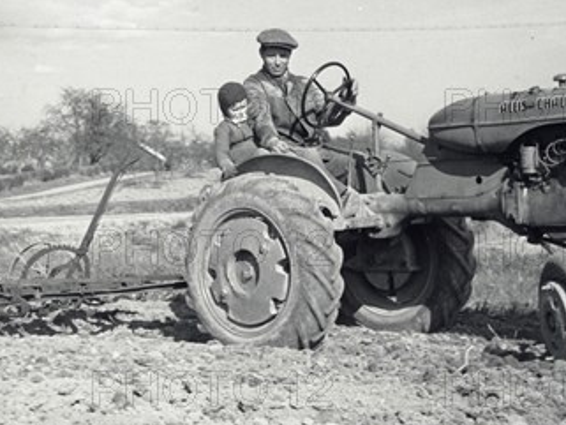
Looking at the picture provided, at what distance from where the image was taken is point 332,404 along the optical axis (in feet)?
18.0

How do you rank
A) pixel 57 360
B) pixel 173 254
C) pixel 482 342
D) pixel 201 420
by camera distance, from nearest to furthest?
1. pixel 201 420
2. pixel 57 360
3. pixel 482 342
4. pixel 173 254

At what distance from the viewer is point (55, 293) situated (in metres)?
7.32

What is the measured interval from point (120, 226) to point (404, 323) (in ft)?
33.8

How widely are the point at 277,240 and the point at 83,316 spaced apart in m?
1.95

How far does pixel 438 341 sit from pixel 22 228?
10.8 meters

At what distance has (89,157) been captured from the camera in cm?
3089

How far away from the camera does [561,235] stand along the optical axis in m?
7.08

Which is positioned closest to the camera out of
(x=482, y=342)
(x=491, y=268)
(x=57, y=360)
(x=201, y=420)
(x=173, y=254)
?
(x=201, y=420)

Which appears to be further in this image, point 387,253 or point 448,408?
point 387,253

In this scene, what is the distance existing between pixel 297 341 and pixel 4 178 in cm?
2799

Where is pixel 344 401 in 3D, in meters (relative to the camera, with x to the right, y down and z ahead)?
(0.32, 0.99, 5.59)

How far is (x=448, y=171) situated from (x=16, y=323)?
3.27 metres

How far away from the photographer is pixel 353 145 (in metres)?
8.15

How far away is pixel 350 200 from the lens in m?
7.26

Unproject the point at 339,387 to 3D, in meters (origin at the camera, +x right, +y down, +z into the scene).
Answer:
(0.31, 0.97, 5.89)

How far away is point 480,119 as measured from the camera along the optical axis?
709cm

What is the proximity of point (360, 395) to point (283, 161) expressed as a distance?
2.09m

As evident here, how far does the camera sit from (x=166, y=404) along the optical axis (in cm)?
533

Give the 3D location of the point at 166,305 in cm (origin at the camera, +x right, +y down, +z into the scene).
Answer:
(-100, 80, 907)

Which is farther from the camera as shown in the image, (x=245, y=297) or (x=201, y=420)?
(x=245, y=297)

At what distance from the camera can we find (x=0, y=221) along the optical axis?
19.8 m
